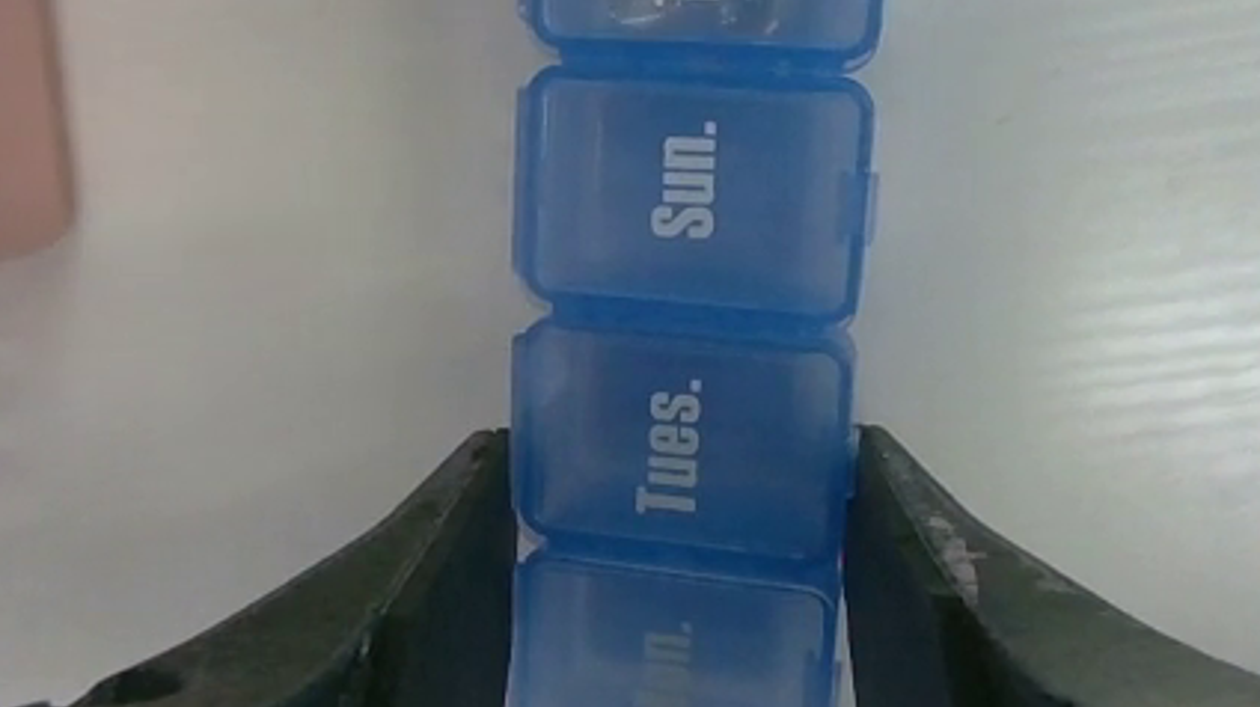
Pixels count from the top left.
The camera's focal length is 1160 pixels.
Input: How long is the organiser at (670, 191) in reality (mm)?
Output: 37 mm
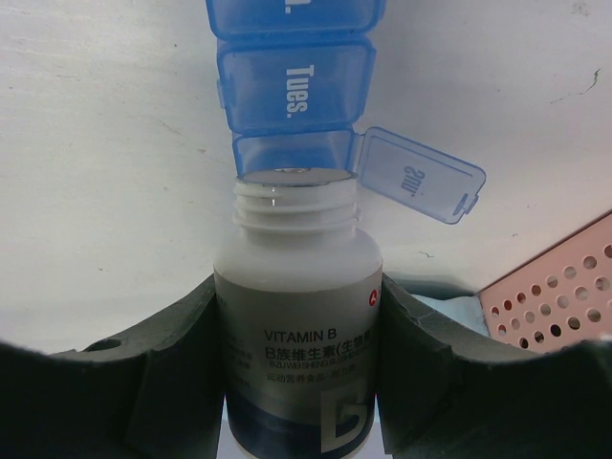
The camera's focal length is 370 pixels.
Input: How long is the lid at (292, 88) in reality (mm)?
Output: 40 mm
